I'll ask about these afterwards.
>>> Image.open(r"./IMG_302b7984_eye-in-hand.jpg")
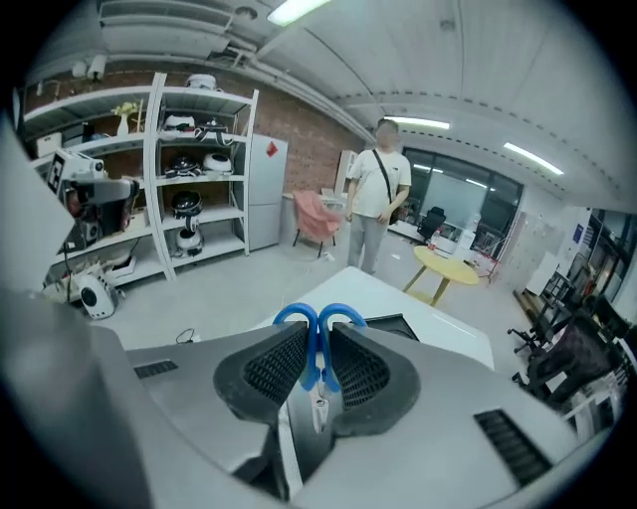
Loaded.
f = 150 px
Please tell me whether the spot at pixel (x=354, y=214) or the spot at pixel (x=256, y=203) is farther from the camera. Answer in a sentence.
The farther one is the spot at pixel (x=256, y=203).
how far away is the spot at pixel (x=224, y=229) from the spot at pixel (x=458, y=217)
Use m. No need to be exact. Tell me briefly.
Best guess: 5.5m.
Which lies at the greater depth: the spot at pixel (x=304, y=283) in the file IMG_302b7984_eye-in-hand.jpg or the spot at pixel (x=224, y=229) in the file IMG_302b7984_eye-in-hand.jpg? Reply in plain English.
The spot at pixel (x=224, y=229) in the file IMG_302b7984_eye-in-hand.jpg, I'd say.
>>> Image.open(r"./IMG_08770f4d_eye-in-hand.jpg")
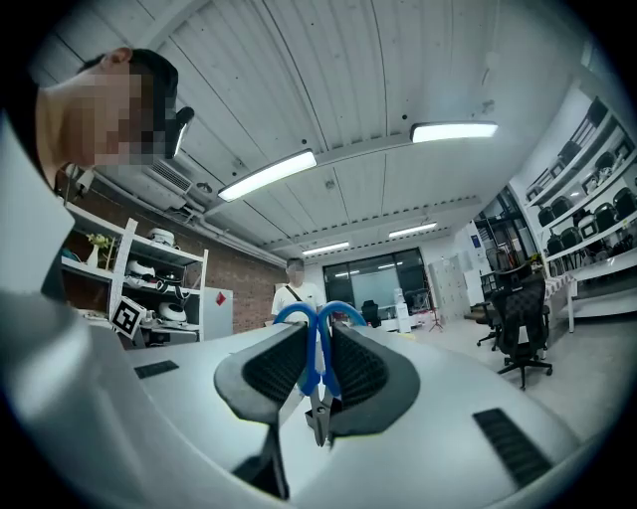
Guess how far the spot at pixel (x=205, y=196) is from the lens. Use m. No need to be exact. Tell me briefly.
Depth: 2.0m.
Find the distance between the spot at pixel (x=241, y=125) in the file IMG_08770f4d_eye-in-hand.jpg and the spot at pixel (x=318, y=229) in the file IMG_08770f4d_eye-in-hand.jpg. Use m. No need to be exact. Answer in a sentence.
I get 2.6m.
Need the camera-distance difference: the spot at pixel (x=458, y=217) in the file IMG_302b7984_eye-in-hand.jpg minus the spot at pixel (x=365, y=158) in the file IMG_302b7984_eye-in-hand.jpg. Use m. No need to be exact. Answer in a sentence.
It's 2.0m deeper.
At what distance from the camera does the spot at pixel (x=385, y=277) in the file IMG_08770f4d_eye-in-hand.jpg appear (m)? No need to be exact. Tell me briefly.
Somewhere near 4.7m.
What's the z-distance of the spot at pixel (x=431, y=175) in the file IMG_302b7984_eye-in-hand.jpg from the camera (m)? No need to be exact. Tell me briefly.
Estimated at 3.4m.
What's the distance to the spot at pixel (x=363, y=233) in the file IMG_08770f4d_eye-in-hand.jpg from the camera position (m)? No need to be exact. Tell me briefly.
Around 4.1m.
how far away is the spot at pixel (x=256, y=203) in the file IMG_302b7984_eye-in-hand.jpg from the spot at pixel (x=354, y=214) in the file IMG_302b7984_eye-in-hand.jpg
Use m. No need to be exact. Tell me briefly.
1.3m or so.
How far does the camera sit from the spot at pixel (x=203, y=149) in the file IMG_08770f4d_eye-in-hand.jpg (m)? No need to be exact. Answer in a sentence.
The spot at pixel (x=203, y=149) in the file IMG_08770f4d_eye-in-hand.jpg sits about 1.3m away.
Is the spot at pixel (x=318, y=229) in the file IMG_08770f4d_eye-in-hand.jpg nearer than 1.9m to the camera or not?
No
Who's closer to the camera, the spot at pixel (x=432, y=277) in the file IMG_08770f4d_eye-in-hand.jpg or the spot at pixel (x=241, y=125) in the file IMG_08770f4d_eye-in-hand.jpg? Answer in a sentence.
It's the spot at pixel (x=241, y=125) in the file IMG_08770f4d_eye-in-hand.jpg.
